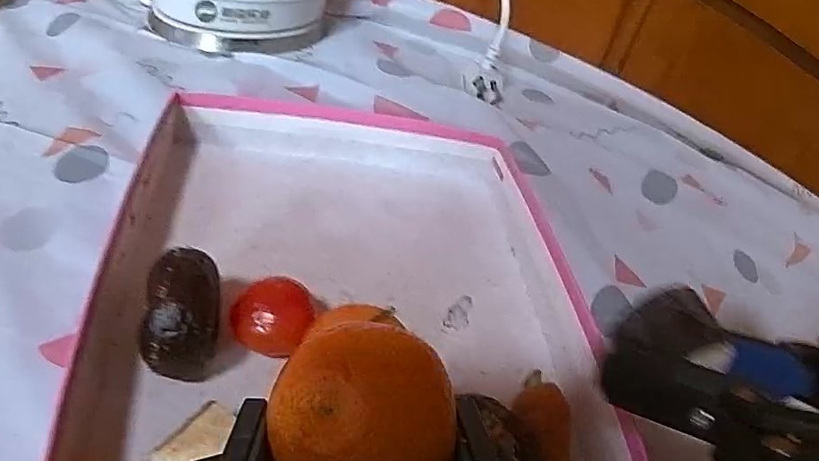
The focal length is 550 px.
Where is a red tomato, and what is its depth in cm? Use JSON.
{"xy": [271, 313], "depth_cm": 18.6}
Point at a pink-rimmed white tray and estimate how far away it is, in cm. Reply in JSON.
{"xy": [361, 125], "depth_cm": 29.1}
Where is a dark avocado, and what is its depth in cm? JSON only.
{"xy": [181, 311], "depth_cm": 16.1}
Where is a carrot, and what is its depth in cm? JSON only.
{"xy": [544, 419], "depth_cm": 18.5}
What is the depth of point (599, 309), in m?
0.251
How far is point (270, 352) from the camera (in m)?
0.190
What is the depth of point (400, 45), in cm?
45.3
